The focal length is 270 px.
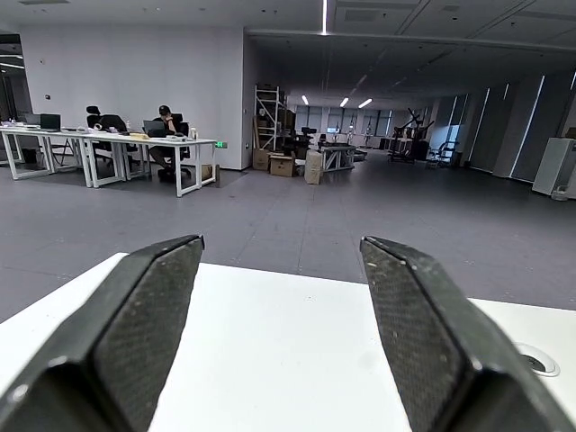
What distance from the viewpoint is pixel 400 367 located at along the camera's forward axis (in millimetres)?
77

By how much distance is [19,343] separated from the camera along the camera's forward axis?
332mm

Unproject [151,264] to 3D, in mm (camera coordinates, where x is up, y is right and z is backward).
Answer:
(-8, -34, -68)

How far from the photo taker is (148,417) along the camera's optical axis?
0.065 meters

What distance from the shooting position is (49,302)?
1.326 ft

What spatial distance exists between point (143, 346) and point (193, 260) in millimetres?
34

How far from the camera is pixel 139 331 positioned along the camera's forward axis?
0.200 feet

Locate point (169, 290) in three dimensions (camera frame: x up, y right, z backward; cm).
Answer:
(-1.6, -3.2, -7.4)

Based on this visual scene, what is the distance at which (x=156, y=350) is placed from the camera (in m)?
0.067

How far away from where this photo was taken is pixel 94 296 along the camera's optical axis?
6.1cm

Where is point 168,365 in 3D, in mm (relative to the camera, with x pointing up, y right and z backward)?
(-37, -32, -74)

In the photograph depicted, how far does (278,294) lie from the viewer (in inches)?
17.99

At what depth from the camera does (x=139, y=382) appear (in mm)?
60
